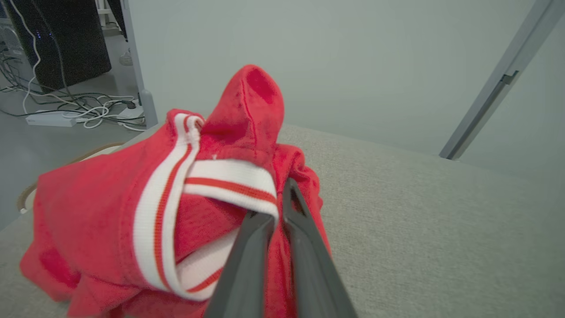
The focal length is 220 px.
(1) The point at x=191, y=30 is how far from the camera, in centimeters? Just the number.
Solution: 58.9
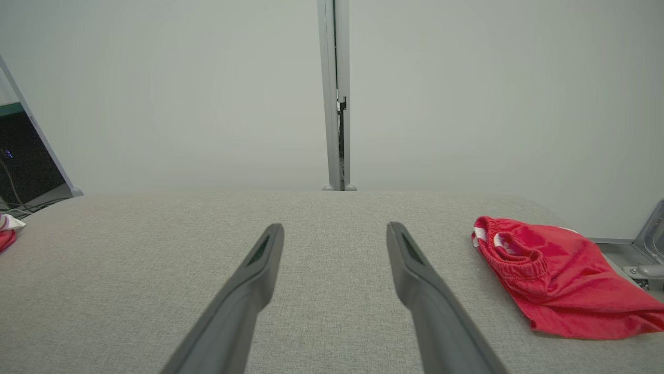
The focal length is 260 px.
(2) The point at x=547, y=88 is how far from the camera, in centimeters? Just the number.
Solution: 61.4
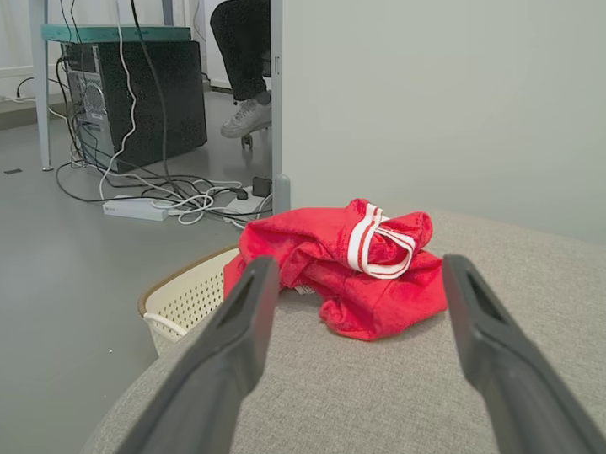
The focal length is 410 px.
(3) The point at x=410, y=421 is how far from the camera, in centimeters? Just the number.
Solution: 24.9
